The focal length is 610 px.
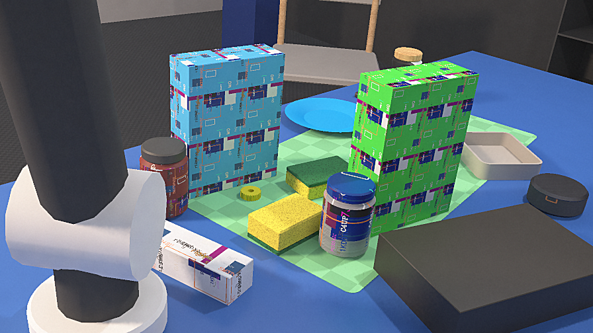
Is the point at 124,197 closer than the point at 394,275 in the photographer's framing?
Yes

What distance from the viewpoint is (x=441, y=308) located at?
2.086 feet

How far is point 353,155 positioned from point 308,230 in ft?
0.39

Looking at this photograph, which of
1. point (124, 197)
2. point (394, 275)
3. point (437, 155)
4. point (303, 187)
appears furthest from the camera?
point (303, 187)

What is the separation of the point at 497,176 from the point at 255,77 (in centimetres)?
44.1

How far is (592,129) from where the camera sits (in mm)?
1245

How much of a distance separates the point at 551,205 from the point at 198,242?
0.53m

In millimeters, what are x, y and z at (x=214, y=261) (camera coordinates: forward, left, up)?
(677, 92, -107)

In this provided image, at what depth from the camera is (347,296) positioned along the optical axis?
0.70m

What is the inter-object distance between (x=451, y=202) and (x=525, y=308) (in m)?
0.28

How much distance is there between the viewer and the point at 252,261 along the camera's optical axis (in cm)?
68.8

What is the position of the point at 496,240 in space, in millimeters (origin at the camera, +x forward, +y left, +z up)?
(734, -242, -90)

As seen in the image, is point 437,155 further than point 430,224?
Yes

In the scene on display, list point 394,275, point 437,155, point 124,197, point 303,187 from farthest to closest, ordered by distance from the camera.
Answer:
point 303,187
point 437,155
point 394,275
point 124,197

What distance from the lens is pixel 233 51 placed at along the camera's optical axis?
2.789ft

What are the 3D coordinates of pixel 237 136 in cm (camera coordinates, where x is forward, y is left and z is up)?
(87.2, 8.5, 4.3)

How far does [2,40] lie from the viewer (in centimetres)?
40.8

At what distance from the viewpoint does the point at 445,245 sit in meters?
0.72

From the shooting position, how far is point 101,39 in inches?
17.83

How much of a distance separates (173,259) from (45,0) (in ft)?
1.21

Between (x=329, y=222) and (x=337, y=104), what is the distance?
514 mm

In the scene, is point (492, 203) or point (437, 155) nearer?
point (437, 155)

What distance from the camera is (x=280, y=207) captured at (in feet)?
2.62
